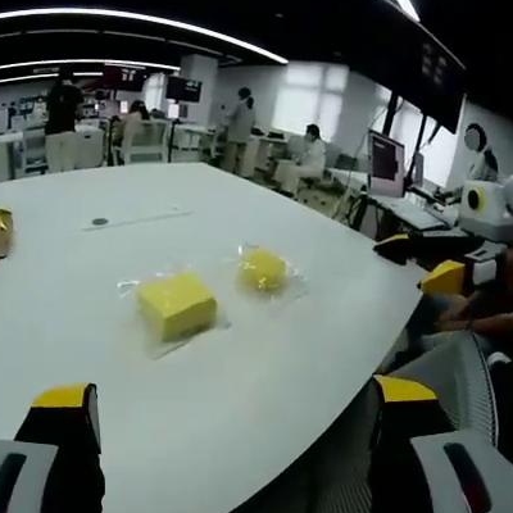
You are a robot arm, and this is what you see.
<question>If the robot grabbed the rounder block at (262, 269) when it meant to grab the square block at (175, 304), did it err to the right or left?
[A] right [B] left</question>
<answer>A</answer>
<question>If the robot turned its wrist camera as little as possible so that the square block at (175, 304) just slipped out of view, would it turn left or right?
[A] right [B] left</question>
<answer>A</answer>
